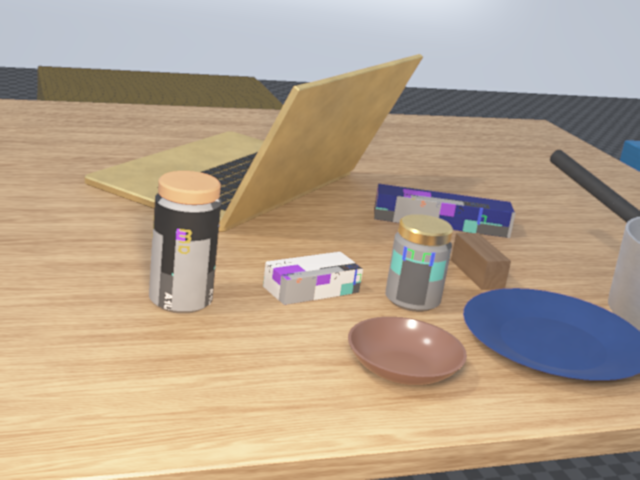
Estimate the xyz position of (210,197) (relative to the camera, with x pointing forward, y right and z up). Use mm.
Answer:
(896, -107, 41)

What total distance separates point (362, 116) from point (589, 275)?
0.37 m

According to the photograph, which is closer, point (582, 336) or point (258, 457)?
point (258, 457)

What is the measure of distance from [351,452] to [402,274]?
11.12 inches

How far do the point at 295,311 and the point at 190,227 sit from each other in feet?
0.51

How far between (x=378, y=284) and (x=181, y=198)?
0.28 m

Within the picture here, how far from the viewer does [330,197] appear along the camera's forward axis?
1315 millimetres

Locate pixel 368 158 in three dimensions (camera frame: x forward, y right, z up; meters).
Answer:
(1.512, 0.080, 0.134)

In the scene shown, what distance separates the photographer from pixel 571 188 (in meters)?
1.50

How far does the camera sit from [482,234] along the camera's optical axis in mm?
1255

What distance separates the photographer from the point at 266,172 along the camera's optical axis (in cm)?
112.5

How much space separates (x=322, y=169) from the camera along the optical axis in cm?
129.5

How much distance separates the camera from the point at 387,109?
134.6cm

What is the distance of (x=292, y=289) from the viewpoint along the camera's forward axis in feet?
3.22

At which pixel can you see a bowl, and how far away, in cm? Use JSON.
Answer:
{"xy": [406, 350], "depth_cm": 91.7}

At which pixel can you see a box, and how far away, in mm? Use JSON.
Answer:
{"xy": [446, 208], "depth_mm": 1243}

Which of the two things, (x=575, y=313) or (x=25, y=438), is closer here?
(x=25, y=438)

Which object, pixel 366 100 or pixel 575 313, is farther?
pixel 366 100

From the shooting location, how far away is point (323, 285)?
100.2cm
